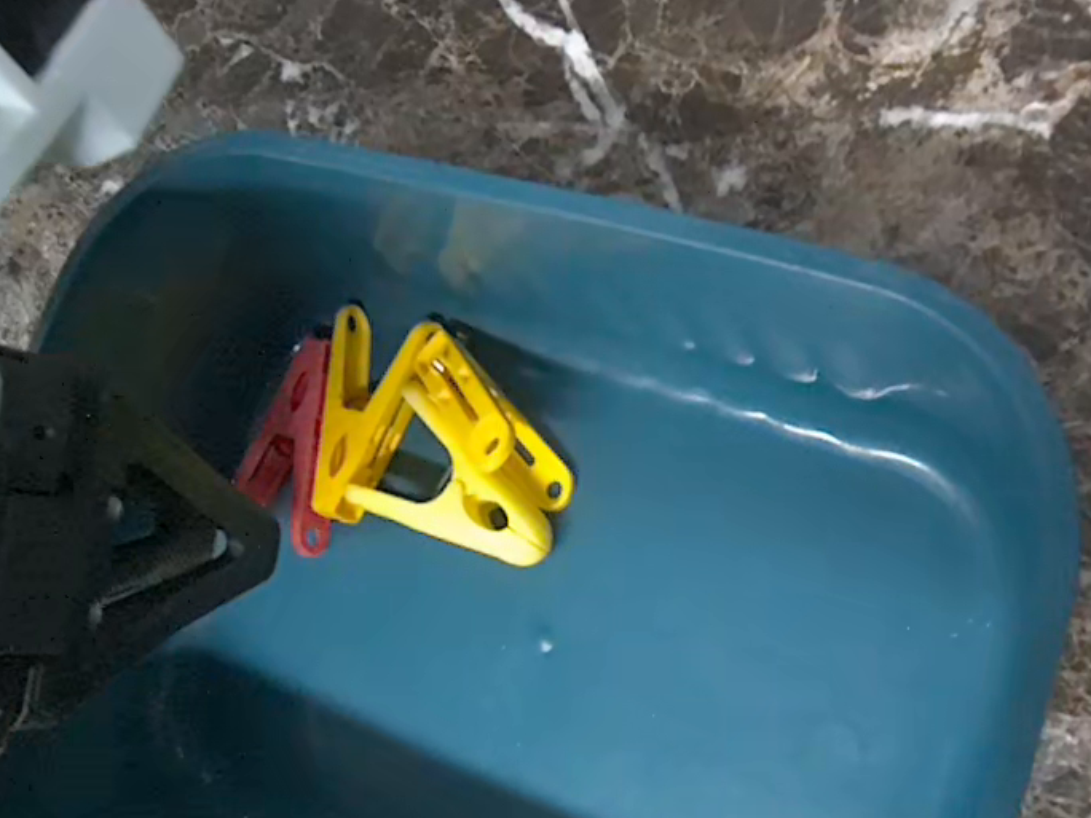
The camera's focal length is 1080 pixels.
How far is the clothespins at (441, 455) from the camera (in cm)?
25.8
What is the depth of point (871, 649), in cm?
24.6
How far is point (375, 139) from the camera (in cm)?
32.4
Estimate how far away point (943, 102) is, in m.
0.269
